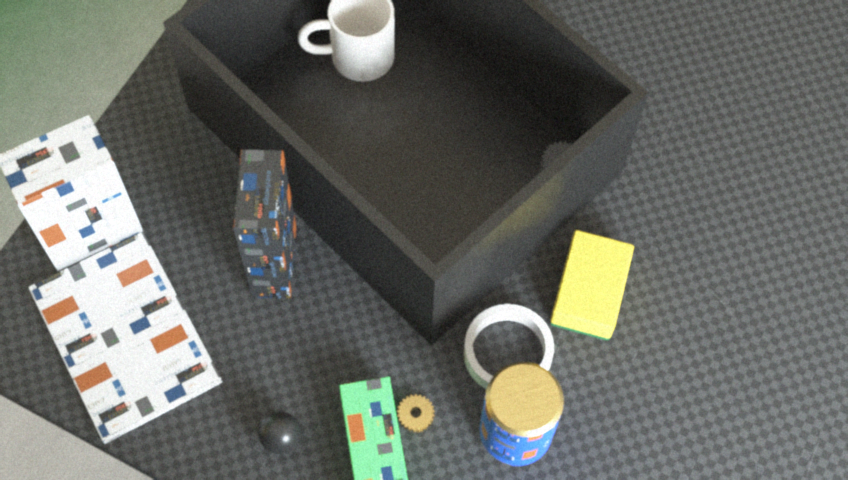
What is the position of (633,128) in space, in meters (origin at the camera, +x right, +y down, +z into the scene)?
(0.219, -0.117, 1.328)

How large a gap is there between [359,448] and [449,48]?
0.502 metres

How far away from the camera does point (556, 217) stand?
134.9 centimetres

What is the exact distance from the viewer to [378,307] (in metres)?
1.354

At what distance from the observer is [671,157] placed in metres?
1.437

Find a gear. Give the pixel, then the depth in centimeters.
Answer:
[420, 406], 129.8 centimeters

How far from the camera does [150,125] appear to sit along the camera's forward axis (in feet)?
4.740

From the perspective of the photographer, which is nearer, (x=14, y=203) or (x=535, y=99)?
(x=535, y=99)

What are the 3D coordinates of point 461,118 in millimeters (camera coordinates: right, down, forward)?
(43, -139, 1451)

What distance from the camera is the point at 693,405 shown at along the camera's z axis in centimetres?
131.2

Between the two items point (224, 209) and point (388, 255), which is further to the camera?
point (224, 209)

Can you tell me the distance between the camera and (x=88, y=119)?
1265 millimetres

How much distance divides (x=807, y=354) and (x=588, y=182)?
0.961ft

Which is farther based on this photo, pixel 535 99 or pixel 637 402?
pixel 535 99

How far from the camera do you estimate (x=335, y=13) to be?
143.6 centimetres

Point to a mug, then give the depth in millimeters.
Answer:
[352,50], 1416 millimeters

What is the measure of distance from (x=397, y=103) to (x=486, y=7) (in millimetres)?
155

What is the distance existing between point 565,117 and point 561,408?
370 mm

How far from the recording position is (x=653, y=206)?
1410mm
